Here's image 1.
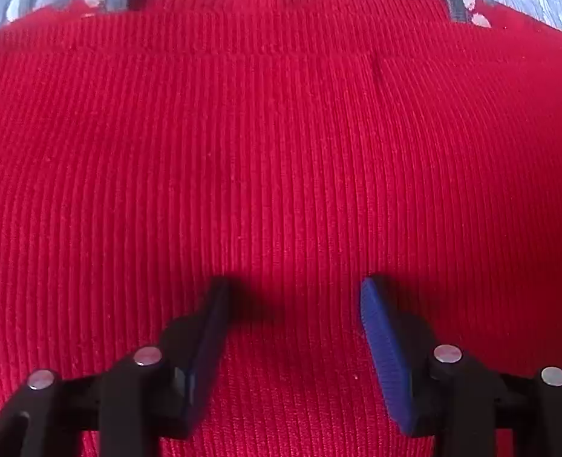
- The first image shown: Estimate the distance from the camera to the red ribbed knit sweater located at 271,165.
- 12 centimeters or so.
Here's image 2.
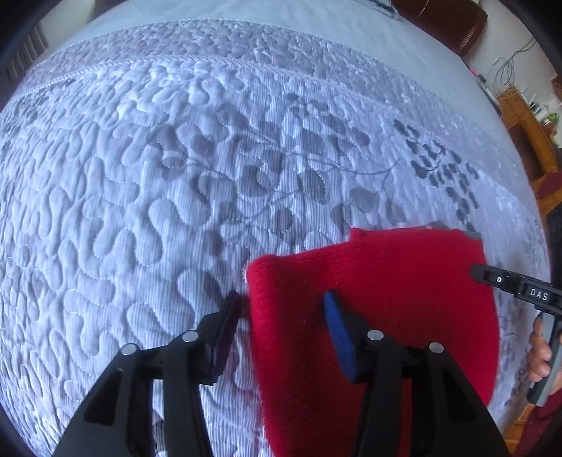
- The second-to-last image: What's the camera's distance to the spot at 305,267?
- Its depth is about 12 centimeters.
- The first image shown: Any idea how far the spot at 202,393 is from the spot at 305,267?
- 5 centimeters or so.
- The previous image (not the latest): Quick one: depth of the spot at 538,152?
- It's roughly 13 centimeters from the lens.
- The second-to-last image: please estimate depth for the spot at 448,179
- Somewhere near 13 centimeters.
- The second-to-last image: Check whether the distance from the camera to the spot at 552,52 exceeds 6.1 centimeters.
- Yes.
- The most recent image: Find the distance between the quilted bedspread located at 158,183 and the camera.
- About 12 centimeters from the camera.
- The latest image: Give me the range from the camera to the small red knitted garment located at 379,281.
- Its depth is about 13 centimeters.
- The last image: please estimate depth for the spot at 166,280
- About 11 centimeters from the camera.
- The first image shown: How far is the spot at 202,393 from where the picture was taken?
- Depth: 8 centimeters.
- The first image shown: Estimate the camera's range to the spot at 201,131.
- 12 centimeters, roughly.
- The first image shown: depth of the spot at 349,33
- About 14 centimeters.
